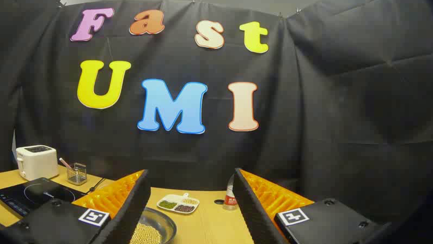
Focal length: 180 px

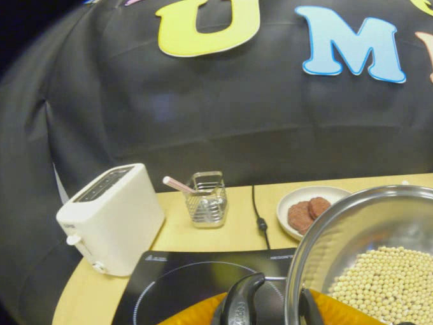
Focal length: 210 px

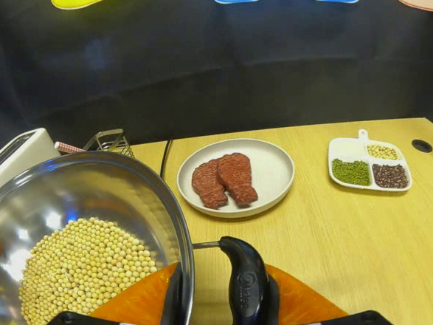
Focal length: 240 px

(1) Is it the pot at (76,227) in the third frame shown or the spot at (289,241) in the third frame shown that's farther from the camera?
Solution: spot at (289,241) in the third frame shown
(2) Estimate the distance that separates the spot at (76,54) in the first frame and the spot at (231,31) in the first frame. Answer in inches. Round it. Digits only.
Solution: 42
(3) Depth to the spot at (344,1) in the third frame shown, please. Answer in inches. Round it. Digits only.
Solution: 15
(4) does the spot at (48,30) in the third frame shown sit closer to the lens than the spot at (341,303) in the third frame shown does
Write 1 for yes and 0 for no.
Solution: 0
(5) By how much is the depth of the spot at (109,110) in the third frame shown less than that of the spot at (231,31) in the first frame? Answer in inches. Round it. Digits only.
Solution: 18
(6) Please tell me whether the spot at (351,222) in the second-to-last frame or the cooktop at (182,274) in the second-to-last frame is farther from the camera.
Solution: cooktop at (182,274) in the second-to-last frame
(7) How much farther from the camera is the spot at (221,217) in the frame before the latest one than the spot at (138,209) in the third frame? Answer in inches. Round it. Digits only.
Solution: 10
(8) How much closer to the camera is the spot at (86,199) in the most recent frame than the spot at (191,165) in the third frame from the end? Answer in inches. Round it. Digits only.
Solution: 26
